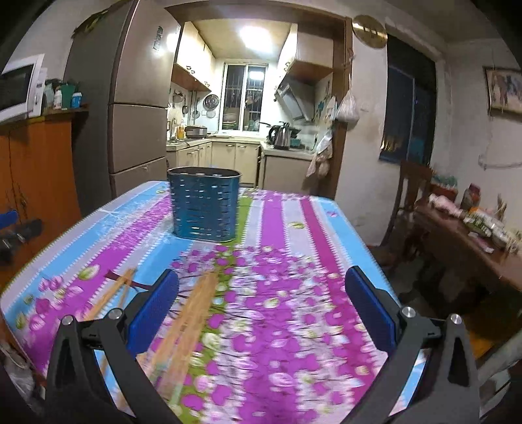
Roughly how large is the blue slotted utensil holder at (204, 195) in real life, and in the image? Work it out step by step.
Actual size ≈ 15.9 cm
Opposite edges: (198, 239), (204, 167)
Apparent size = √((204 - 198)² + (239 - 167)²) = 72 px
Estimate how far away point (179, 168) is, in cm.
40.9
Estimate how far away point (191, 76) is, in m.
1.970
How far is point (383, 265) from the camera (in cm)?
149.6
